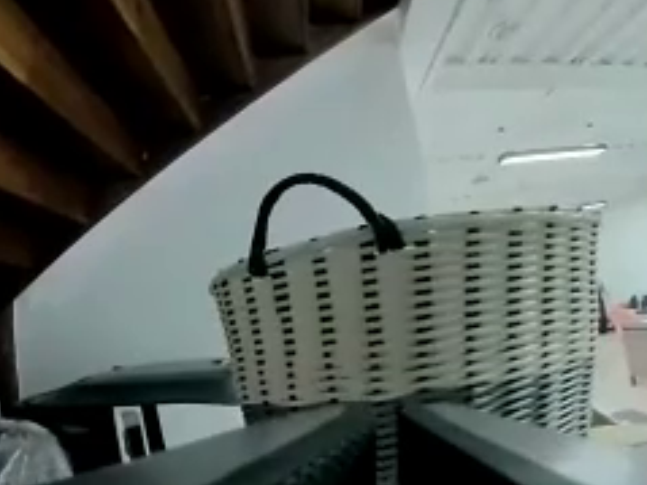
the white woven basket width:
5 in
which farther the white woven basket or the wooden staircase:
the wooden staircase
